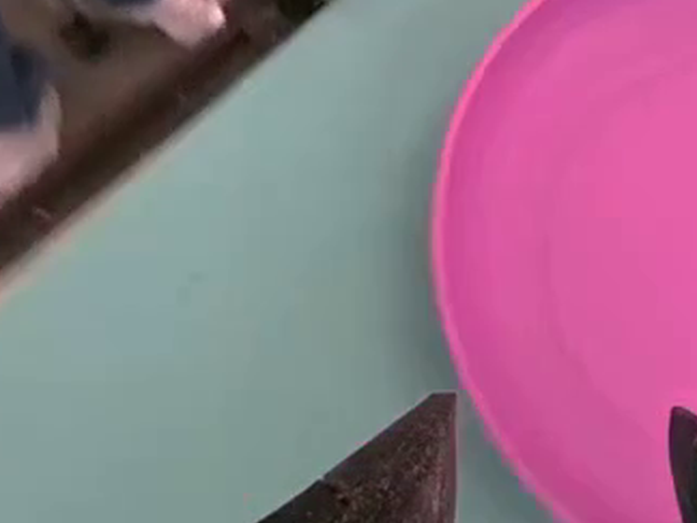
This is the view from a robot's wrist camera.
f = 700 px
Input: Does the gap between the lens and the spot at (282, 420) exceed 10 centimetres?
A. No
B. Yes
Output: B.
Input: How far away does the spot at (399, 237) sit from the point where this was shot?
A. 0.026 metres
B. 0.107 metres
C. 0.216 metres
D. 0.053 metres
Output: C.
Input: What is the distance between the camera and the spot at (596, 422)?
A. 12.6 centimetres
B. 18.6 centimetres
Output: B.
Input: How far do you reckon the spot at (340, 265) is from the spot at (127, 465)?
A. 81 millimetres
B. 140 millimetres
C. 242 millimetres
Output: A.
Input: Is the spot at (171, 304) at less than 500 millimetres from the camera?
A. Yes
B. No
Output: A.
